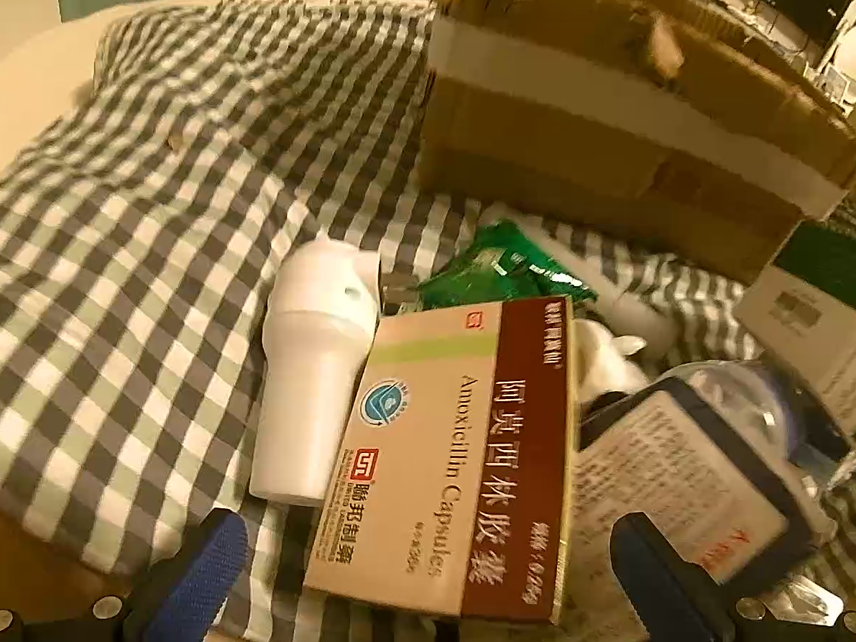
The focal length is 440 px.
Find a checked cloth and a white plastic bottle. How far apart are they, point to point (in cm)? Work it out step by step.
Checked cloth: pixel (108, 241), depth: about 12.6 cm
White plastic bottle: pixel (308, 369), depth: about 14.3 cm
Gap across the image: about 9.3 cm
Depth gap = 14.3 - 12.6 = 1.7 cm
Straight-line distance = sqrt(gap across the image^2 + depth gap^2) = sqrt(9.3^2 + 1.7^2) = 9.5 cm
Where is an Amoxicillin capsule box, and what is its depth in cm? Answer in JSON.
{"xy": [445, 463], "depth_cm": 12.1}
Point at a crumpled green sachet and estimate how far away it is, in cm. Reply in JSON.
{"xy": [503, 270], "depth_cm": 18.2}
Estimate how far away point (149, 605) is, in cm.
6.6
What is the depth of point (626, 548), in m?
0.094
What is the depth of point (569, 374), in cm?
12.3
